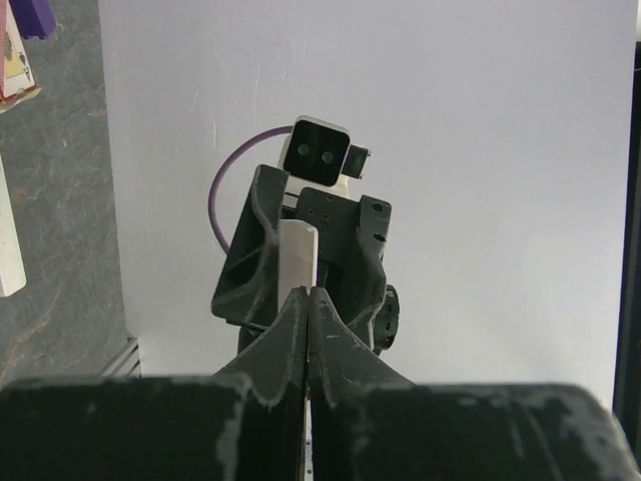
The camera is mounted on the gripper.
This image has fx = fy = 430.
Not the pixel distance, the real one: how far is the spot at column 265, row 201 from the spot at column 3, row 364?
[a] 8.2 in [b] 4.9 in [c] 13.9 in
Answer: [c]
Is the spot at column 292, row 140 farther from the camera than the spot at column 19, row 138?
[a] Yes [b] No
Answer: [b]
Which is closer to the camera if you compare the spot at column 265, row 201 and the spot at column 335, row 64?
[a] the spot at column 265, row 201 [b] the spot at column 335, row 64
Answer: [a]
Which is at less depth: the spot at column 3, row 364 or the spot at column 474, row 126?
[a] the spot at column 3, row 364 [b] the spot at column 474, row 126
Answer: [a]
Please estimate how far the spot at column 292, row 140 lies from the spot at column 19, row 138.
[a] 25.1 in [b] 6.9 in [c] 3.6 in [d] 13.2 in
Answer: [d]
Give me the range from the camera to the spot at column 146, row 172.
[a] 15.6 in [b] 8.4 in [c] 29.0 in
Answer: [c]
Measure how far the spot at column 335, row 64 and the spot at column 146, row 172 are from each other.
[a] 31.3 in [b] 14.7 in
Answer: [b]
